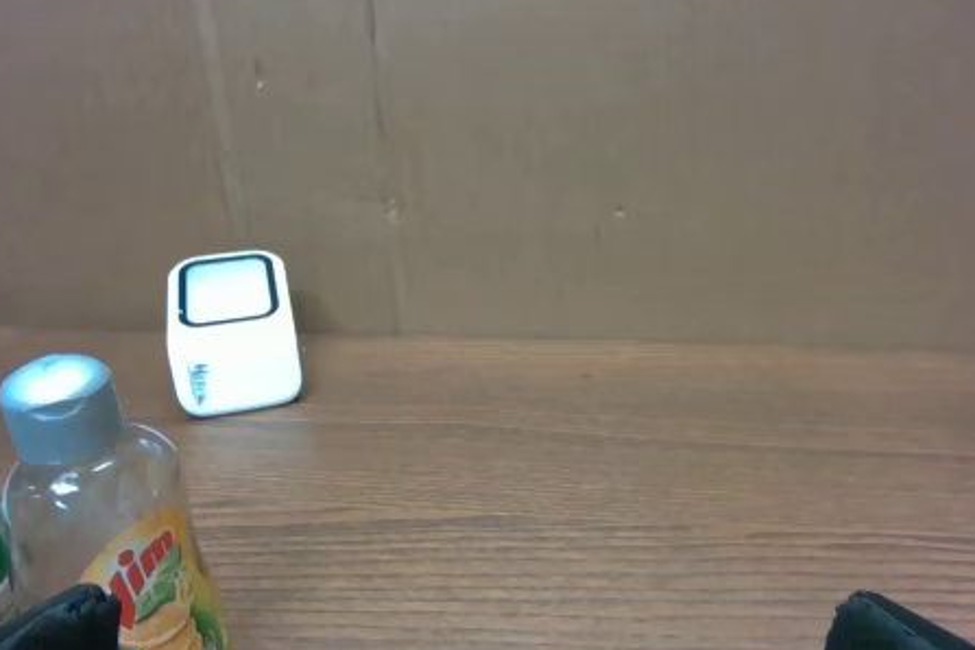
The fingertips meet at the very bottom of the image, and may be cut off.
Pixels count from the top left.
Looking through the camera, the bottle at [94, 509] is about 22.6 cm away.
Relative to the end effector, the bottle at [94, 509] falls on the left.
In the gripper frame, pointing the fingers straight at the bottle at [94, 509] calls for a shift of 12.9 cm left and 6.5 cm down.
